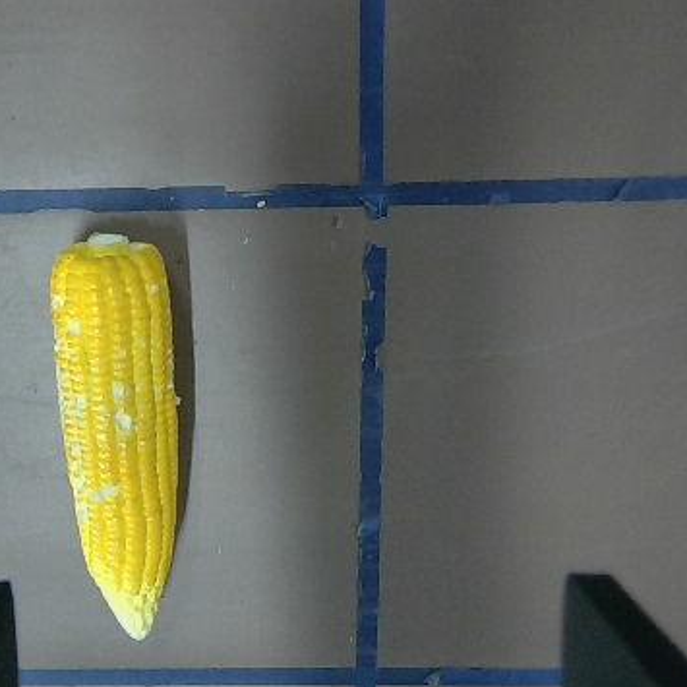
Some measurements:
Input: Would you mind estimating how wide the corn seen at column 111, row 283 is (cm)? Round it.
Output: 5 cm, roughly.
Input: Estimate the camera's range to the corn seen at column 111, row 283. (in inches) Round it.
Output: Maybe 13 in.
